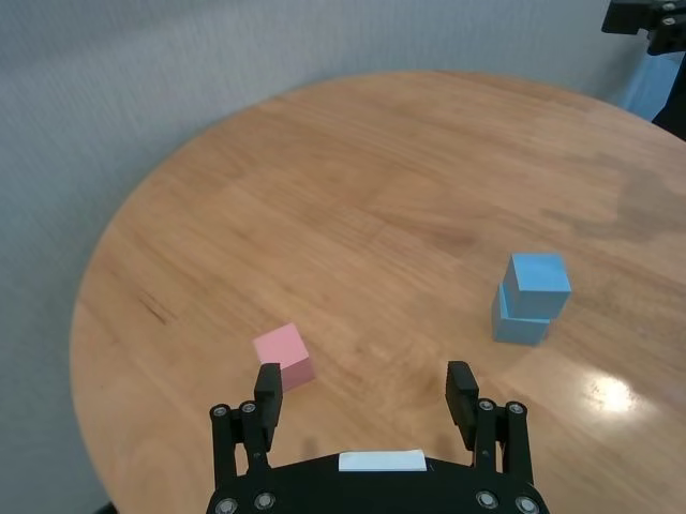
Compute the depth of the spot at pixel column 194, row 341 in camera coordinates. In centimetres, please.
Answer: Around 31.4 cm.
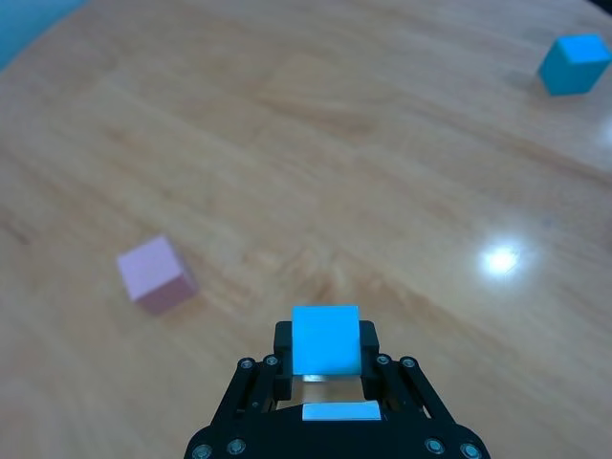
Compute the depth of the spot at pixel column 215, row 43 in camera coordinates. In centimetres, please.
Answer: Around 35.0 cm.
